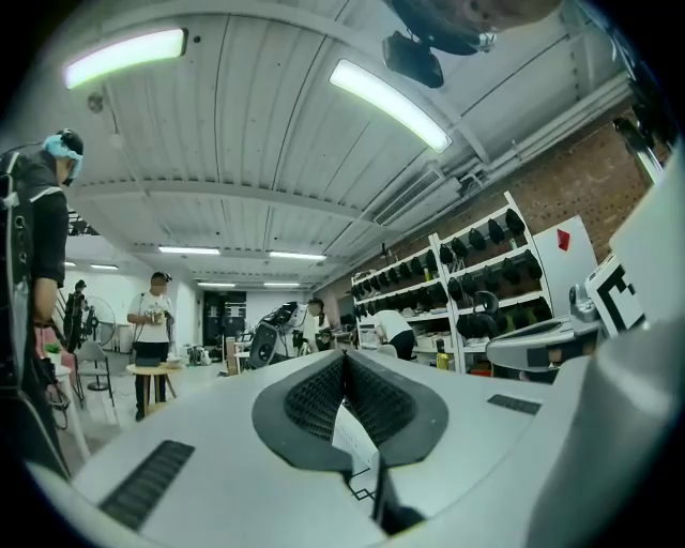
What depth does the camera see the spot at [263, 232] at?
313.8 cm
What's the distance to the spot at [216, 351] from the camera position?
412.3 cm
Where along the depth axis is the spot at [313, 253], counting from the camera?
444.0 cm
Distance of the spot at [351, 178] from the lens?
214.3 cm
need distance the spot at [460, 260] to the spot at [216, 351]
679.5 cm
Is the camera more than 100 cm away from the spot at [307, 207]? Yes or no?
yes
